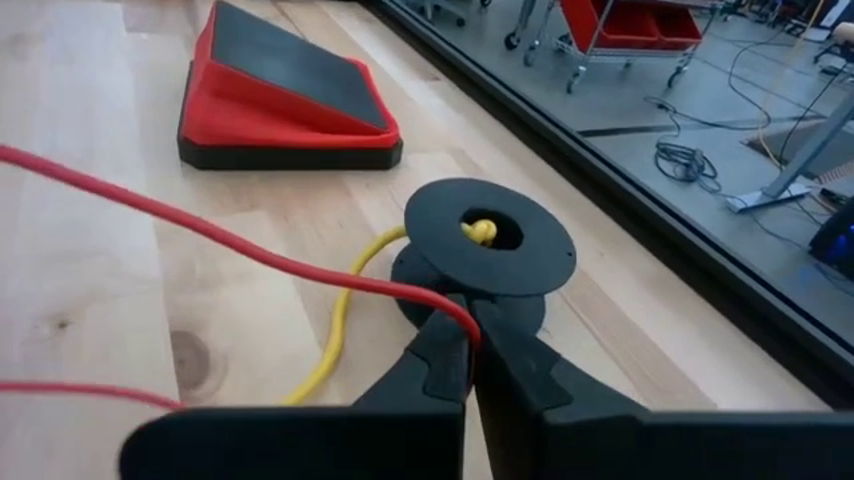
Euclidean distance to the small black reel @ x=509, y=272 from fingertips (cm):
4.4
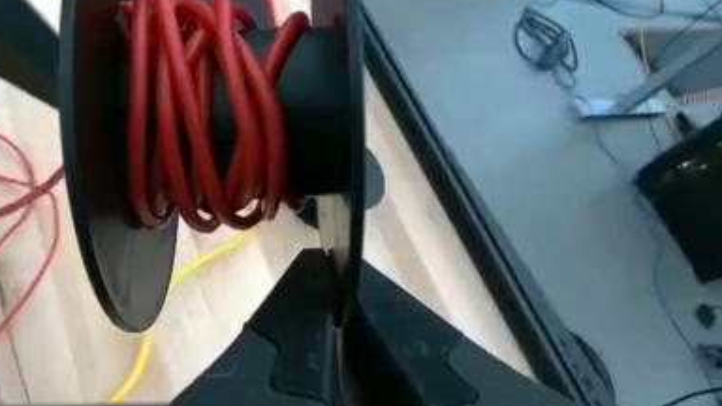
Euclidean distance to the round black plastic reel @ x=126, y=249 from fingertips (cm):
3.7
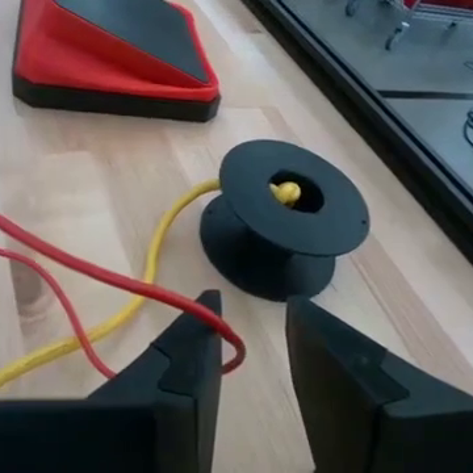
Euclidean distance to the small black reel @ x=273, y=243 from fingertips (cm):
5.3
